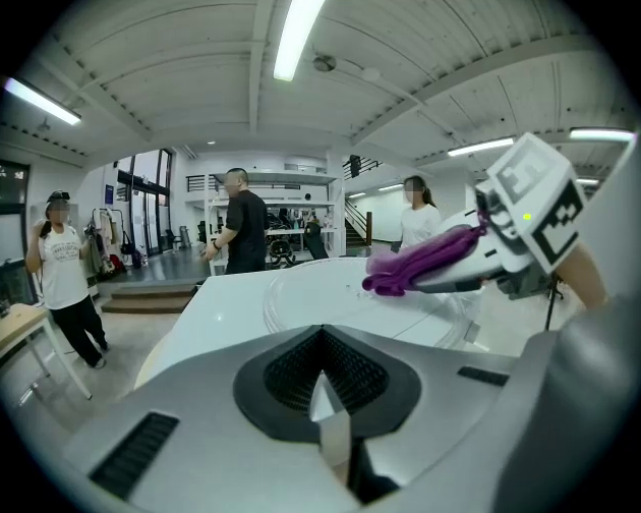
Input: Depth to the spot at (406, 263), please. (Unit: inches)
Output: Roughly 6.2 inches
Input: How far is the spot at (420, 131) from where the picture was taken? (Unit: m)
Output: Roughly 2.042 metres
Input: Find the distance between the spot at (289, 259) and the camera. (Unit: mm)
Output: Roughly 2073 millimetres
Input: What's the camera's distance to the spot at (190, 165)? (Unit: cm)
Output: Roughly 500.0 centimetres
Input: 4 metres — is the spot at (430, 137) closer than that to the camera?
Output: Yes
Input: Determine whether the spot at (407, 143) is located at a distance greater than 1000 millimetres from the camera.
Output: Yes
